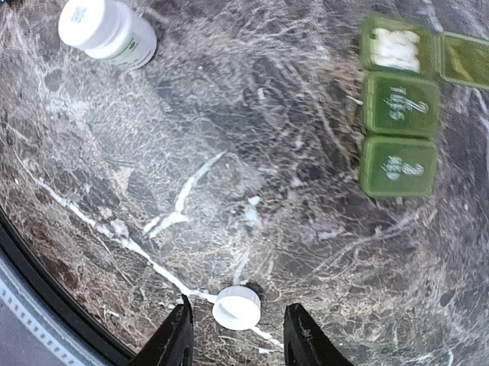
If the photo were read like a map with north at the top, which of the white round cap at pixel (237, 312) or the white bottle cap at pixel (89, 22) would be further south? the white round cap
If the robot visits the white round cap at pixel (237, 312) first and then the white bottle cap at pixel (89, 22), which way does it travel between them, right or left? left
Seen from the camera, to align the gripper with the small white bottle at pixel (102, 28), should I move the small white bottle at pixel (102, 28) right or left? right
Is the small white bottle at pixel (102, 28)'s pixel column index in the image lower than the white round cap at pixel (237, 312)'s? yes
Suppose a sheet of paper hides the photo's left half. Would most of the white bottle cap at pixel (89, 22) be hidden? yes
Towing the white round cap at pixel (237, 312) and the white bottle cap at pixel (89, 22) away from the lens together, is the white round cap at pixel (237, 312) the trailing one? no
